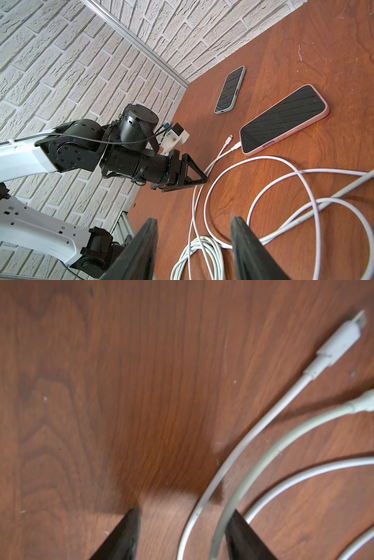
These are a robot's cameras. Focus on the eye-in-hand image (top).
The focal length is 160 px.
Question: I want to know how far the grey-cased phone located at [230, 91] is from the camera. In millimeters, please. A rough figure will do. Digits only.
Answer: 482

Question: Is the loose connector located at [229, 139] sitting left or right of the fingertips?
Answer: right

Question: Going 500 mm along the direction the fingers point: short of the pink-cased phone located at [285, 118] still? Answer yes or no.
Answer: No.

